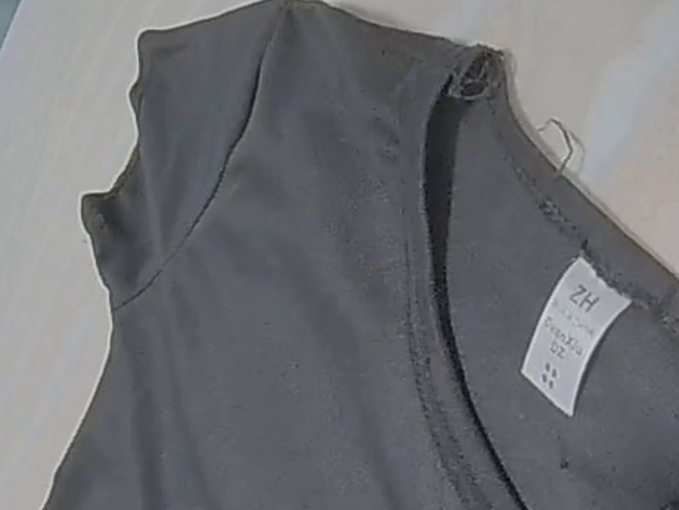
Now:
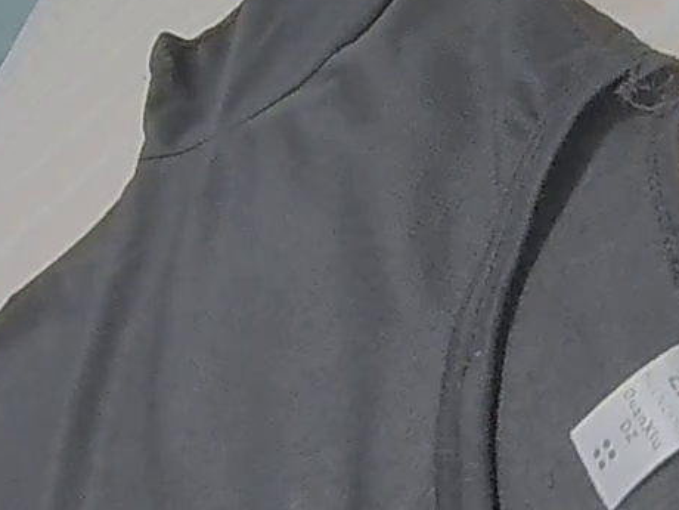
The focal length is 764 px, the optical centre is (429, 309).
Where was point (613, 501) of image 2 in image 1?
[569, 408]
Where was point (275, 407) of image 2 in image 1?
[304, 458]
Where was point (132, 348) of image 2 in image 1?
[174, 467]
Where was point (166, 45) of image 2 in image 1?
[91, 204]
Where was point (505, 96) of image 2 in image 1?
[372, 133]
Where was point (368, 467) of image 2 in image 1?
[390, 470]
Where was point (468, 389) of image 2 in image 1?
[436, 374]
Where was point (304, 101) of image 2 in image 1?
[223, 204]
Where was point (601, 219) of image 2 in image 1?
[478, 199]
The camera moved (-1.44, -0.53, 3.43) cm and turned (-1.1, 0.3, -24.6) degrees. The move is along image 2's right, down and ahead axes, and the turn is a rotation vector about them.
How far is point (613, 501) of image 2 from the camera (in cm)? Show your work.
Match in image 1: (569, 408)
Lens distortion: small
With the camera's turn undone = (569, 408) rotated by (1.1, -0.3, 24.6) degrees = (514, 442)
Parallax in x = 514 - 613 = -99 px
Pixels from centre = 514 - 429 = 85 px
Depth = (focal length × move right - pixels from centre × move ahead) / parallax = (764 × (-1.44) - 85 × 3.43) / (-99) = (-1100.16 - 291.55) / (-99) = -1391.71 / (-99) = 14.1 cm
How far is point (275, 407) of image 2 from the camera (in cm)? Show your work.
Match in image 1: (304, 458)
Lens distortion: small
With the camera's turn undone = (304, 458) rotated by (1.1, -0.3, 24.6) degrees = (253, 377)
Parallax in y = 377 - 407 = -30 px
Pixels from centre = 377 - 309 = 68 px
Depth = (focal length × move down - pixels from centre × move ahead) / parallax = (764 × (-0.53) - 68 × 3.43) / (-30) = (-404.92 - 233.24) / (-30) = -638.16 / (-30) = 21.3 cm
